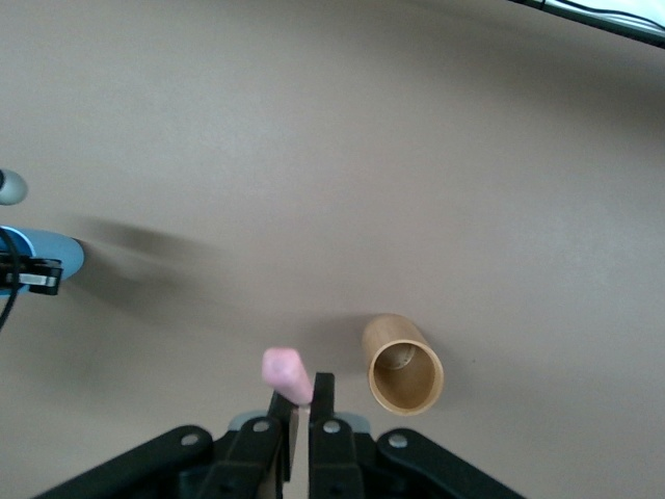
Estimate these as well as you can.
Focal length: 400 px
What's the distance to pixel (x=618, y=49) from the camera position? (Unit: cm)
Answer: The camera is 52.0 centimeters from pixel (x=618, y=49).
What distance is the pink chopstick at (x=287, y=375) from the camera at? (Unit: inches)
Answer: 4.9 inches, roughly.
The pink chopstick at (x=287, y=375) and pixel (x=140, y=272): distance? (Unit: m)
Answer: approx 0.489 meters
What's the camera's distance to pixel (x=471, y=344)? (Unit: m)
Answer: Somewhere near 0.549 meters.
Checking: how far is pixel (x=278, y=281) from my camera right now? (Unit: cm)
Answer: Approximately 54.4 centimeters.
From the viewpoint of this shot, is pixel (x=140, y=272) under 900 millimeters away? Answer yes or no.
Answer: Yes
